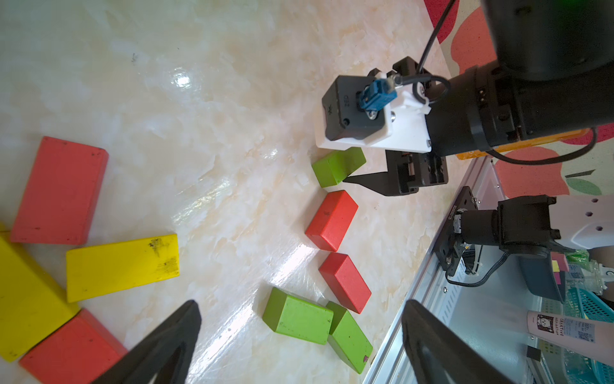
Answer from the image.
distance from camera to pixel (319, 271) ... 24.9cm
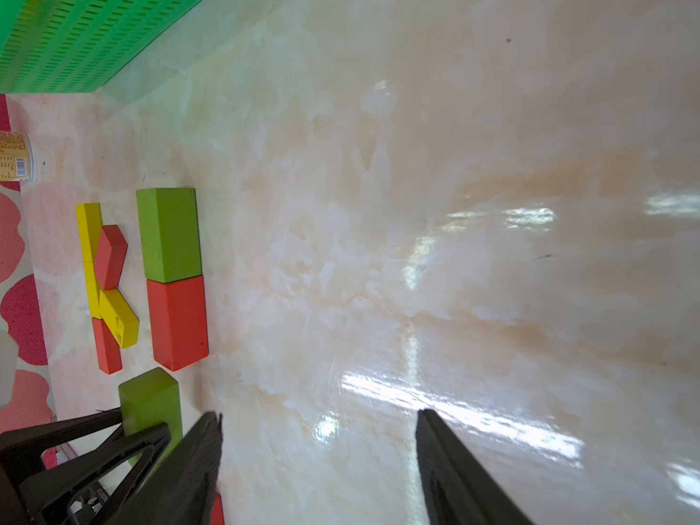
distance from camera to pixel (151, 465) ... 19.1cm
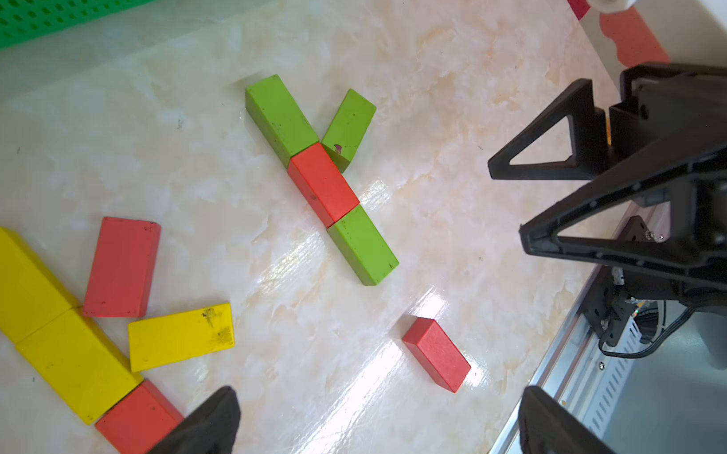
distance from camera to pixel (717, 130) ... 9.2cm
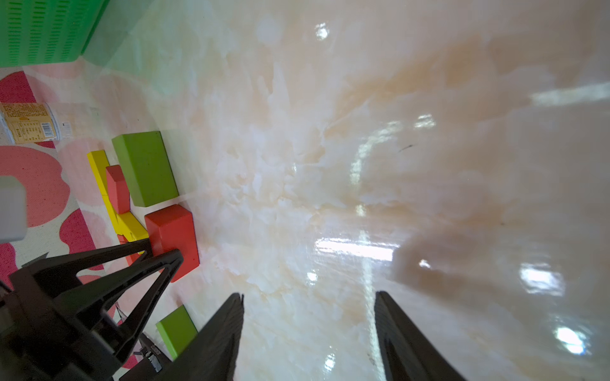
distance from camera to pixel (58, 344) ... 12.4cm
